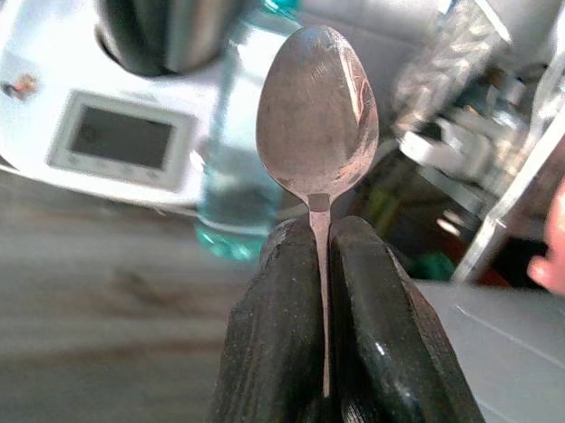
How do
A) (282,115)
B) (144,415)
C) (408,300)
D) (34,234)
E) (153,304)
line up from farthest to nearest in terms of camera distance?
1. (34,234)
2. (153,304)
3. (144,415)
4. (282,115)
5. (408,300)

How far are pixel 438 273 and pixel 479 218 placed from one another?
93 mm

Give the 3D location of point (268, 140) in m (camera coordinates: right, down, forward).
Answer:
(-0.005, -0.024, 0.122)

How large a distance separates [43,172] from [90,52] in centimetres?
13.9

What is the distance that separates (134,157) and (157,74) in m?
0.096

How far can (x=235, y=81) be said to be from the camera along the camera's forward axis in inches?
10.73

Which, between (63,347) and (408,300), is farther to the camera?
(63,347)

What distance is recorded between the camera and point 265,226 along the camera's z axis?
0.340m

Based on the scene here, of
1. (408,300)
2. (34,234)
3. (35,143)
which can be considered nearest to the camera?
(408,300)

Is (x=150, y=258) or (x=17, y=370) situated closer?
(x=17, y=370)

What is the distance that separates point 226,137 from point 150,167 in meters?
0.112

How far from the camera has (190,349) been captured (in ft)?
0.773

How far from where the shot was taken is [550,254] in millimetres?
322

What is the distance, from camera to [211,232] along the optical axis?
335 mm

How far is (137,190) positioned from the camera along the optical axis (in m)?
0.354

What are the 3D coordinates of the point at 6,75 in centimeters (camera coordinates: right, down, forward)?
(-27.2, -13.4, 35.8)

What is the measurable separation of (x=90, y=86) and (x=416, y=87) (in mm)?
416

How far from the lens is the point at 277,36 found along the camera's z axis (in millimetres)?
259

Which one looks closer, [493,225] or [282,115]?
[282,115]

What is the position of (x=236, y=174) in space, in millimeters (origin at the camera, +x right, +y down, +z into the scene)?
(-39, -31, 307)

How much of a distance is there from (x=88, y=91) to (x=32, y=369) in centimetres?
27.6

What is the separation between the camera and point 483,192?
43.2 cm

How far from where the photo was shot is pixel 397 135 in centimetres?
52.9
